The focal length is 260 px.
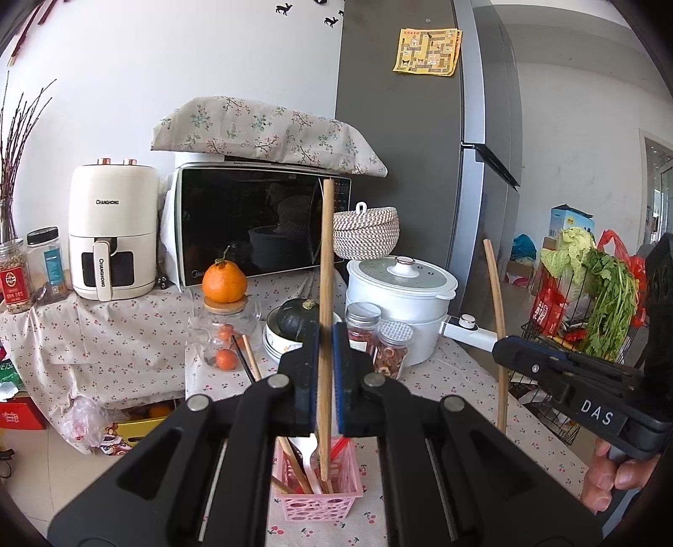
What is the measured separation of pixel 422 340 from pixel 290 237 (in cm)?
38.1

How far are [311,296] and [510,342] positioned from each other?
2.087 feet

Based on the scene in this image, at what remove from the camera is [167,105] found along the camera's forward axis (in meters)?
0.559

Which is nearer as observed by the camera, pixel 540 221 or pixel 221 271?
pixel 221 271

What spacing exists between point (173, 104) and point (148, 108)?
84 millimetres

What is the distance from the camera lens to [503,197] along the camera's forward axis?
781 mm

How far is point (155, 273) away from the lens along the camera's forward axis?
509 millimetres

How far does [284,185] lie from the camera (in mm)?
562

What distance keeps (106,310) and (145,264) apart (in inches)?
5.44

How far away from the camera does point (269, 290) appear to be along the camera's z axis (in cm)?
65.5

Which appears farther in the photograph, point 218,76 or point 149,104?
point 218,76

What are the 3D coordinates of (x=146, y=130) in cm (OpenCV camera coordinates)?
(-52.2, -39.3, 54.6)

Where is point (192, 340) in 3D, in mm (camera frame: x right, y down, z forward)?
(-285, 163, 488)

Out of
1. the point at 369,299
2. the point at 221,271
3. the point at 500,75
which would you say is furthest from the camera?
the point at 500,75

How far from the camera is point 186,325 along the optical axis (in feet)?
1.749

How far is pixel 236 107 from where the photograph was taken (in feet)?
1.376

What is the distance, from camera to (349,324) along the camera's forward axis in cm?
40.2

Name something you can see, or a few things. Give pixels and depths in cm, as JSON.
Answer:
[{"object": "cherry-print tablecloth", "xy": [462, 378], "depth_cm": 43.9}, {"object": "black-doored microwave", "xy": [261, 222], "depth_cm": 55.7}]
